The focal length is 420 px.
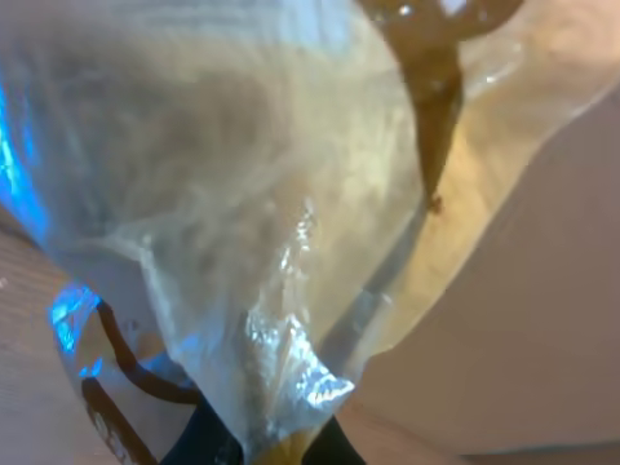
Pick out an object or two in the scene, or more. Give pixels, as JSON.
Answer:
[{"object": "clear plastic bag", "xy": [253, 194]}]

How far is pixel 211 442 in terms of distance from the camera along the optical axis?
6.1 centimetres

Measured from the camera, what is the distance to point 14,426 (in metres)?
0.252

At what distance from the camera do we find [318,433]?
0.210 feet

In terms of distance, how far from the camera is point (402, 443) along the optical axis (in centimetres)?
55.6

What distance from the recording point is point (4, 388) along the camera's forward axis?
0.256 meters
